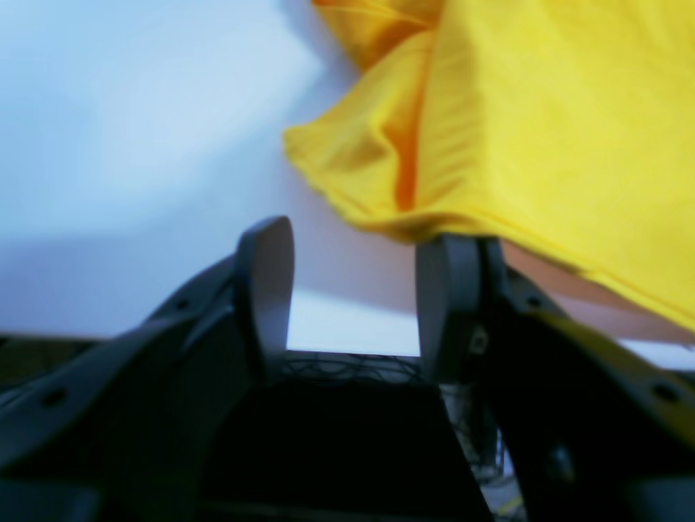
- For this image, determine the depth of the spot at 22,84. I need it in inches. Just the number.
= 8.0
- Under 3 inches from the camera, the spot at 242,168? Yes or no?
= No.
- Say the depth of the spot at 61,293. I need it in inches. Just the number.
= 8.2
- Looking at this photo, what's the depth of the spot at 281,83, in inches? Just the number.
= 7.4
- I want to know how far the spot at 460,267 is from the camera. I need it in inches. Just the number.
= 3.4
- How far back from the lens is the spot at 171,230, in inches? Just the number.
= 7.8
